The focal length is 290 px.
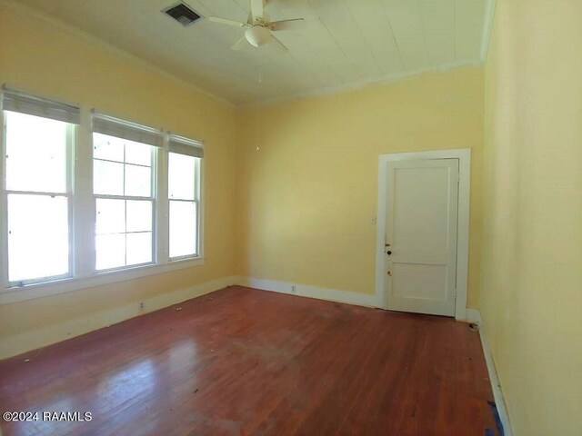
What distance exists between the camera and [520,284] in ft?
5.00

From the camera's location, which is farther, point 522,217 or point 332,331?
point 332,331

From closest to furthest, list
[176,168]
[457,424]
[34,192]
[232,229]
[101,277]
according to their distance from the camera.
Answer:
[457,424] → [34,192] → [101,277] → [176,168] → [232,229]

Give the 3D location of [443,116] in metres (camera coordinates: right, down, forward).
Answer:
(1.93, -1.28, 3.64)

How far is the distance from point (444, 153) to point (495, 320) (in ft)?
6.92

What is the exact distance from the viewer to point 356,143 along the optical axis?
418 centimetres

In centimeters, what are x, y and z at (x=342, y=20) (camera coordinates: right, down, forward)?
(50, -191, 278)

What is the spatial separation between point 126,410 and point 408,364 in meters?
2.22

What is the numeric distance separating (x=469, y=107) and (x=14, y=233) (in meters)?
5.03

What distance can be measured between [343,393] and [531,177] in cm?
183

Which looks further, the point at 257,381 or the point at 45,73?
the point at 45,73

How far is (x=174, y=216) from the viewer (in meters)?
4.20

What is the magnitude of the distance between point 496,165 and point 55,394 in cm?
388

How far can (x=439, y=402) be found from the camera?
2031 millimetres

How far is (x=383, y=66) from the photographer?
145 inches

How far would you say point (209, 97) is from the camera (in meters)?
4.61

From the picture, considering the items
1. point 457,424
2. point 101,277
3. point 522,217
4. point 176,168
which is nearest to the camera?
point 522,217

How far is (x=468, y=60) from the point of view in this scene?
11.4ft

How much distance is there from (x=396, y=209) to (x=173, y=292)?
3335 mm

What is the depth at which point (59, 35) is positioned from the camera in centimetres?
286

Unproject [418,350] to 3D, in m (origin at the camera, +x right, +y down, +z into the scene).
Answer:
(1.25, 1.29, 2.81)

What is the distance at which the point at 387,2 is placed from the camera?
8.31 feet
